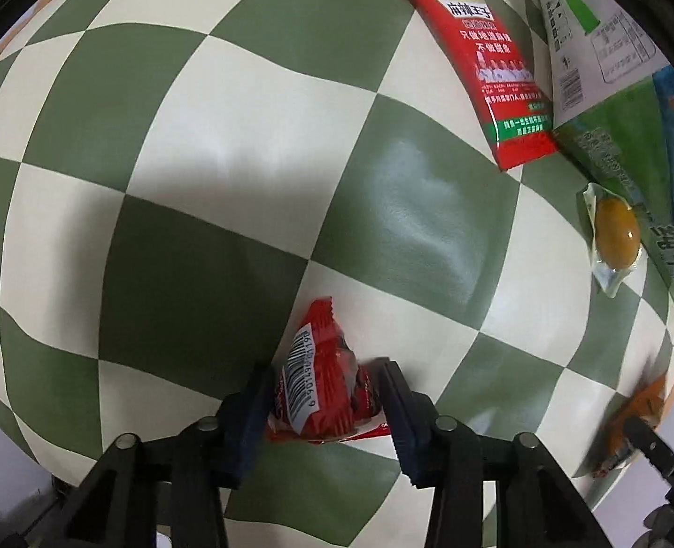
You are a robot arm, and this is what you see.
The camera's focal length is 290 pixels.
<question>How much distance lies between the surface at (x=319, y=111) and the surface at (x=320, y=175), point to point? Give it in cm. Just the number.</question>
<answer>2.6</answer>
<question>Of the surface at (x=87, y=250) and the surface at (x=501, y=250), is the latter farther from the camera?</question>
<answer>Yes</answer>
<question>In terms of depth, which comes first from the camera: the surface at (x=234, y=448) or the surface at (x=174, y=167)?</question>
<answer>surface at (x=234, y=448)</answer>
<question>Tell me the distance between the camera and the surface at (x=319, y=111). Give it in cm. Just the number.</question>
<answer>9.7</answer>
